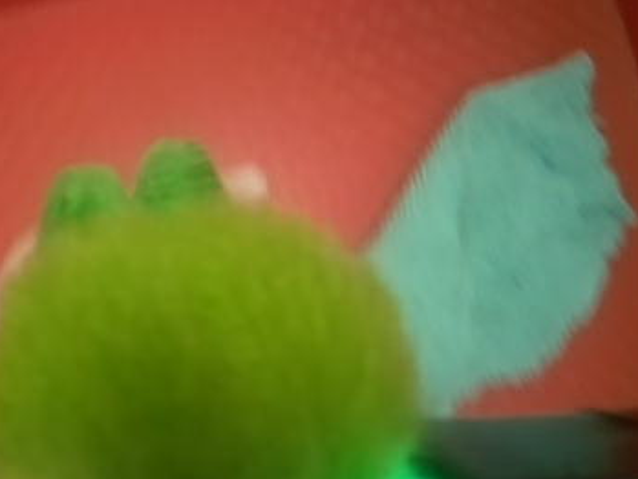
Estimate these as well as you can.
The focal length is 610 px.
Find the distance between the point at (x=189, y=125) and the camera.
19.0 centimeters.
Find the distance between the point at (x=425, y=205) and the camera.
19.3 centimeters.
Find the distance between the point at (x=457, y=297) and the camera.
19.3 centimeters.
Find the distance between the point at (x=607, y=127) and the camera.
21.5 centimeters.
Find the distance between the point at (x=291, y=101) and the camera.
19.7 centimeters.
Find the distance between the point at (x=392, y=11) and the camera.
20.8 centimeters.
